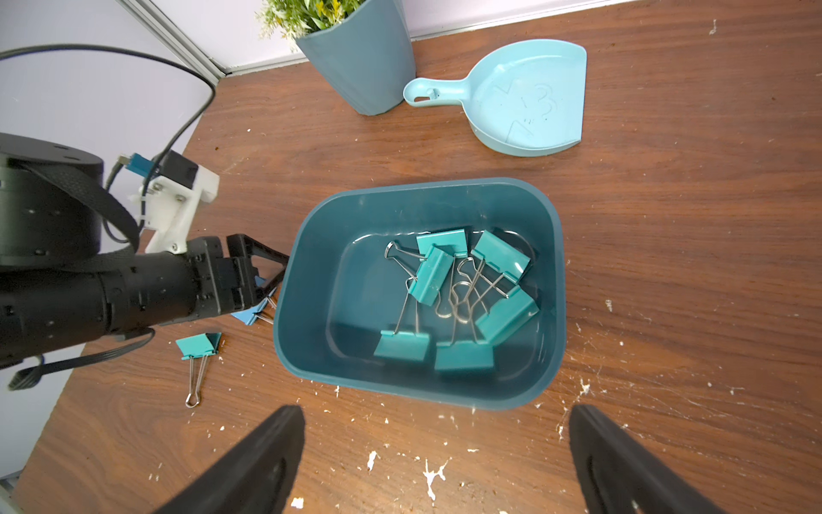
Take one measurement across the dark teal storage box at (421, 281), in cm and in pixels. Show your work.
Actual size ≈ 25.0 cm
Edge pixels: (289, 260), (565, 305)
Size in pixels = √((565 - 289)² + (305 - 260)²) = 280 px
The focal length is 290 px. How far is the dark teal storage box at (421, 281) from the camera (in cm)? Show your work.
Depth = focal length · actual size / size in pixels = 290 · 25.0 / 280 = 25.9 cm
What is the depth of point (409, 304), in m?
0.300
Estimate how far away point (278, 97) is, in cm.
53.9
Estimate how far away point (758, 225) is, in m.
0.233
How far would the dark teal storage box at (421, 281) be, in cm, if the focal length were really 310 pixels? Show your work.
Depth = focal length · actual size / size in pixels = 310 · 25.0 / 280 = 27.7 cm
